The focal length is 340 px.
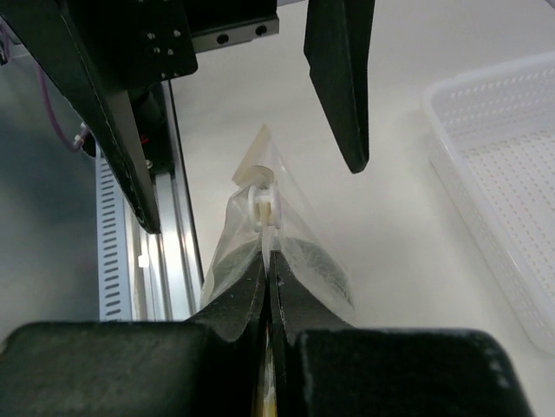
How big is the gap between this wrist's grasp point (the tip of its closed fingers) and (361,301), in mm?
283

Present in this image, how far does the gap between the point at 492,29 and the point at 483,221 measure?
0.46 metres

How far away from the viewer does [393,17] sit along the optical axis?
631 mm

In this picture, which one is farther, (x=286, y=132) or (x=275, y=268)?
(x=286, y=132)

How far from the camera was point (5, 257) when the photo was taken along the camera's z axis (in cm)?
45.8

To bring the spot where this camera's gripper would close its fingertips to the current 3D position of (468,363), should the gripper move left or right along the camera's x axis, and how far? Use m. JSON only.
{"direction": "right", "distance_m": 0.022}

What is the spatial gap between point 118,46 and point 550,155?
21.69 inches

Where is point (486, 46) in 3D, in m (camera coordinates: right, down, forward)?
(0.362, -0.284, 0.580)

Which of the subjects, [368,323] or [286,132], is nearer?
[368,323]

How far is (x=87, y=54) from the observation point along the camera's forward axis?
11.0 centimetres

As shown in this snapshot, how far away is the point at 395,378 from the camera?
31 mm

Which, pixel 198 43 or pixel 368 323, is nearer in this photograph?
pixel 198 43

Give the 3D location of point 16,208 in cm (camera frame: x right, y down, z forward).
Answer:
(-38.3, -0.4, 49.4)

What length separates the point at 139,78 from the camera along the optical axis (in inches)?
6.48

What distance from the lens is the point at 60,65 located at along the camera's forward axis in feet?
0.36

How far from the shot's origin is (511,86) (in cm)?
43.3

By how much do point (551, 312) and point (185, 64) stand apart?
340 millimetres

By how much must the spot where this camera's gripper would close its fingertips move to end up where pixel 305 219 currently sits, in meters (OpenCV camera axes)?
(0.041, -0.010, 0.300)

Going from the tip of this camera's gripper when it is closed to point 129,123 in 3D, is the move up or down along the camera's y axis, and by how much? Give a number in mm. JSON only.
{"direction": "up", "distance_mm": 57}

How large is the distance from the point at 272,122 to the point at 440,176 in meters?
0.26

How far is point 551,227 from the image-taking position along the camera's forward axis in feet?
1.38

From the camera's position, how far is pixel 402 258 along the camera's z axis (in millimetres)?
419

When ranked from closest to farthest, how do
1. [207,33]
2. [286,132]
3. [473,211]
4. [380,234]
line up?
[207,33]
[473,211]
[380,234]
[286,132]

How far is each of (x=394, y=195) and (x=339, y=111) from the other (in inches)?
13.39

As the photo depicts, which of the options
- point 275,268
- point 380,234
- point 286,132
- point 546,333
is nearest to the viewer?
point 275,268

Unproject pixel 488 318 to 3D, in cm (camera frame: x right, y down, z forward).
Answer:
(23.8, 12.1, 37.9)

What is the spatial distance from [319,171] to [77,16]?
0.40 meters
